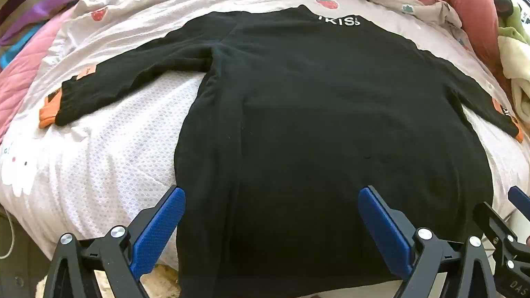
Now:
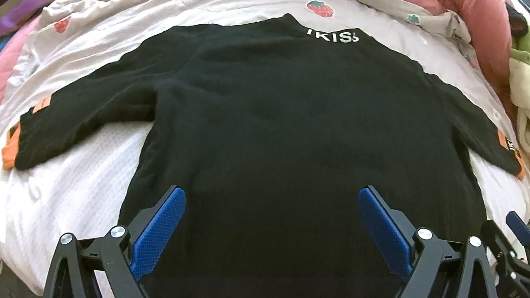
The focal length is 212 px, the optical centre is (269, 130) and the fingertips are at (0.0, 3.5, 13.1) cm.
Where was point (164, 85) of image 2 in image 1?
[215, 46]
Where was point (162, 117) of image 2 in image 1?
[217, 63]
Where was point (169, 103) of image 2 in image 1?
[222, 56]
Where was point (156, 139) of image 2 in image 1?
[210, 85]
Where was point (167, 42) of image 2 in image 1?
[208, 21]
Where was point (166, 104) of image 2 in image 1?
[220, 57]
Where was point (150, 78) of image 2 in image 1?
[201, 42]
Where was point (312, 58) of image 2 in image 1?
[324, 36]
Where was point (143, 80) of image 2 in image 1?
[195, 44]
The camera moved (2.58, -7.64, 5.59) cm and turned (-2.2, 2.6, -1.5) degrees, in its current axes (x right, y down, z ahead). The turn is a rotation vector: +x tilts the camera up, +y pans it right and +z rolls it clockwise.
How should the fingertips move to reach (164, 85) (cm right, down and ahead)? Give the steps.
Match in image 1: (215, 46)
Lens distortion: too large to triangulate
Estimated depth ≈ 18.7 cm
Right of the camera ≈ -10.4 cm
Down from the camera ≈ -4.4 cm
From the fingertips = (right, down, depth) − fingertips = (-10.4, -4.4, 18.7) − (0.0, 3.5, 13.1) = (-10.4, -7.9, 5.6) cm
Would the fingertips close on that exact spot? no
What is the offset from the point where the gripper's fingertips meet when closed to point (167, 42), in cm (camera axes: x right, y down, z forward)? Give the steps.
Match in image 1: (208, 21)
Lens distortion: too large to triangulate
Estimated depth ≈ 23.3 cm
Right of the camera ≈ -13.2 cm
Down from the camera ≈ -11.4 cm
From the fingertips = (right, down, depth) − fingertips = (-13.2, -11.4, 23.3) − (0.0, 3.5, 13.1) = (-13.2, -14.9, 10.2) cm
Would the fingertips close on that exact spot? no
